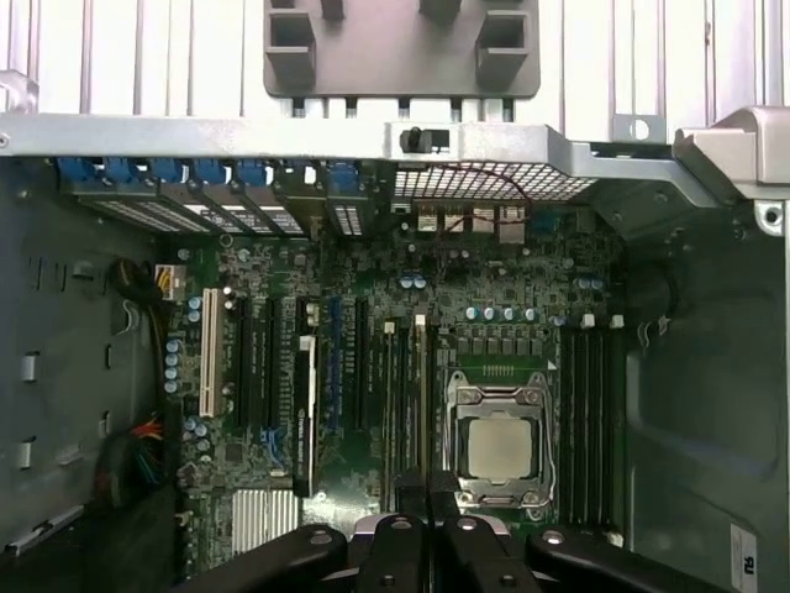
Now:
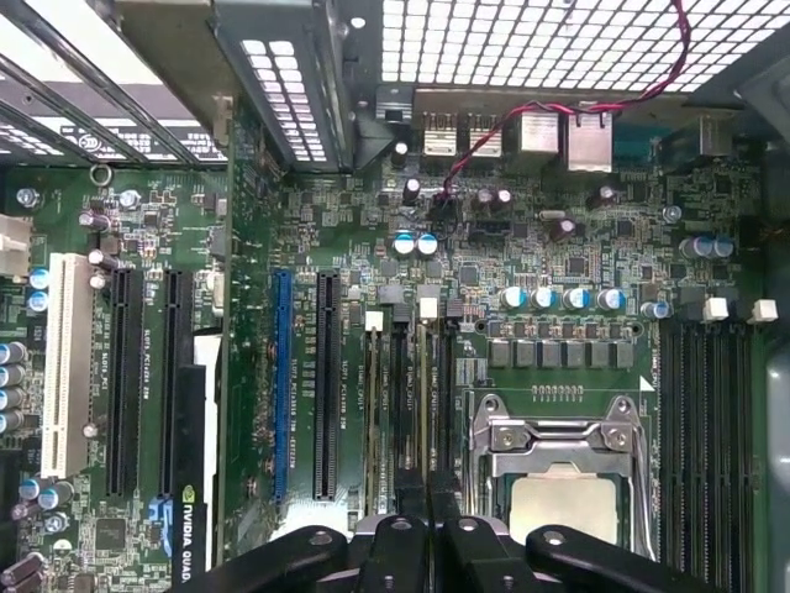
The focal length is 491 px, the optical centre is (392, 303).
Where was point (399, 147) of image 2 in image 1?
[403, 225]
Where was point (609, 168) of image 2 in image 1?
[522, 241]
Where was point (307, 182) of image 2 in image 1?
[348, 244]
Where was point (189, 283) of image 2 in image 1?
[280, 305]
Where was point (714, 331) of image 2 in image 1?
[591, 334]
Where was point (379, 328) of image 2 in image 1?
[392, 331]
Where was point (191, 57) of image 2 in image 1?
[309, 208]
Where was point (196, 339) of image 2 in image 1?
[300, 339]
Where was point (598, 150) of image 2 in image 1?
[515, 233]
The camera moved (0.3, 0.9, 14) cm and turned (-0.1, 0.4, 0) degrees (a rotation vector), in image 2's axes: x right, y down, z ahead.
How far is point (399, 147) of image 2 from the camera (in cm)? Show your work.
In image 1: (403, 225)
Lens distortion: small
With the camera's turn undone = (403, 225) rotated by (0.1, -0.4, 0) degrees = (400, 224)
Parallax in y = 224 - 147 = 77 px
Pixels from centre = 224 - 303 = -79 px
Depth = (focal length × move down - pixels from centre × move ahead) / parallax = (491 × 0.9 - (-79) × 14) / 77 = (441.9 - (-1106)) / 77 = 1547.9 / 77 = 20.1 cm
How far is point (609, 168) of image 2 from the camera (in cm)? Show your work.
In image 1: (522, 241)
Lens distortion: small
With the camera's turn undone = (522, 241) rotated by (0.1, -0.4, 0) degrees = (518, 240)
Parallax in x = 518 - 609 = -91 px
Pixels from centre = 518 - 392 = 126 px
Depth = (focal length × move right - pixels from centre × move ahead) / parallax = (491 × 0.3 - 126 × 14) / (-91) = (147.3 - 1764) / (-91) = -1616.7 / (-91) = 17.8 cm
